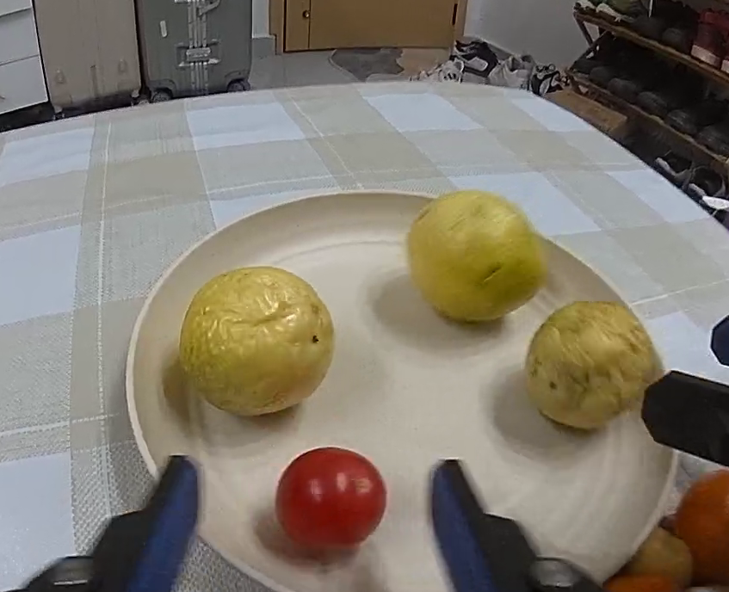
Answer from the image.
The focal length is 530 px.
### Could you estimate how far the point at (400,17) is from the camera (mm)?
2880 millimeters

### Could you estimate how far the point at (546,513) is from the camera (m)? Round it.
0.20 meters

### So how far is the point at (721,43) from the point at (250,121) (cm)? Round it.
184 centimeters

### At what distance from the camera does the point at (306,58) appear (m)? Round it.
2.67 meters

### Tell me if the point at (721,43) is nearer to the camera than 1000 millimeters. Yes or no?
no

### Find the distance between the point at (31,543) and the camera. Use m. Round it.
0.17 meters

